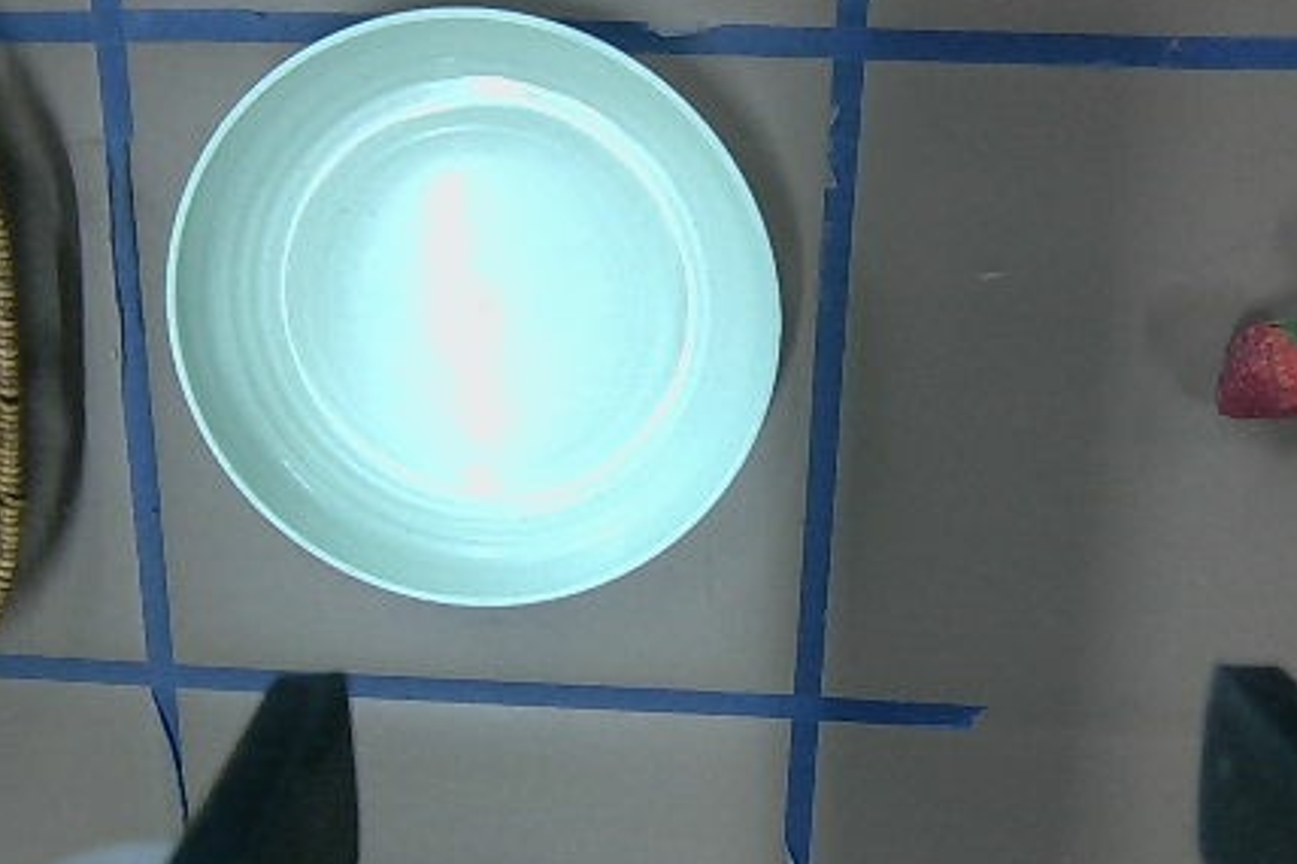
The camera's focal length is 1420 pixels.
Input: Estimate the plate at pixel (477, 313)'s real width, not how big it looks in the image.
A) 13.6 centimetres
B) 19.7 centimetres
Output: B
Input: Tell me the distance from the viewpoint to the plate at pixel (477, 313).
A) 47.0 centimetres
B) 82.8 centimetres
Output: A
